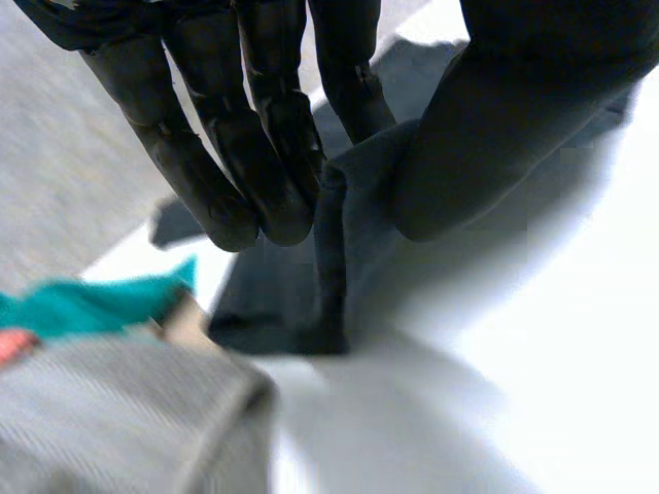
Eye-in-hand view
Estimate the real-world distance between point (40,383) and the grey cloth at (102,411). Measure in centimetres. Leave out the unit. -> 4
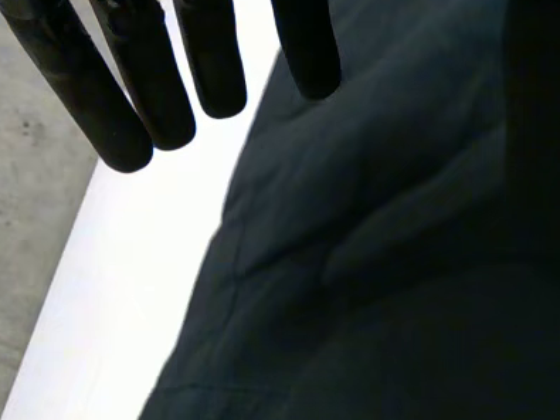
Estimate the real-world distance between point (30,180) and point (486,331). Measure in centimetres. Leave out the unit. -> 49
